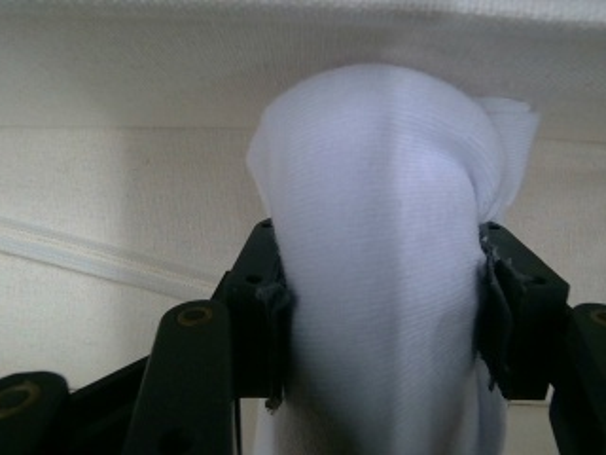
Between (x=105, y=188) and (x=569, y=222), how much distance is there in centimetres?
16.7

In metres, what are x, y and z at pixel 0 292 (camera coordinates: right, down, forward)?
(-0.107, 0.023, 0.156)

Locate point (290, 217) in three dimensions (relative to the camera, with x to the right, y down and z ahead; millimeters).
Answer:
(-2, -2, 84)

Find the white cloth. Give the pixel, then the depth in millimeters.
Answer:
(385, 275), 77 millimeters

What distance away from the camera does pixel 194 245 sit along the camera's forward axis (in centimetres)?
15.1

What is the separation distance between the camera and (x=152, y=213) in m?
0.15

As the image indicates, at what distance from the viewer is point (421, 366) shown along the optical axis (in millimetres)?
77

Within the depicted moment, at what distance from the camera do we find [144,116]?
0.431 feet

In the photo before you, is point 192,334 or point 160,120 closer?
point 192,334

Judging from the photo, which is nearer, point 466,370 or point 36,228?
point 466,370

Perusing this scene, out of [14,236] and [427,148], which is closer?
[427,148]

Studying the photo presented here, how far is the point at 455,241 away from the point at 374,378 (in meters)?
0.03

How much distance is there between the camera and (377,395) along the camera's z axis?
77 millimetres

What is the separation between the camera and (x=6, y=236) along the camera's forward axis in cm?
15.5

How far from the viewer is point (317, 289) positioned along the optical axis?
80mm

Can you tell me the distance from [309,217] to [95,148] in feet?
0.35

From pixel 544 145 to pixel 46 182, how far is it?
0.18 m

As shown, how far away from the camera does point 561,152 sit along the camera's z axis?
14.0 centimetres
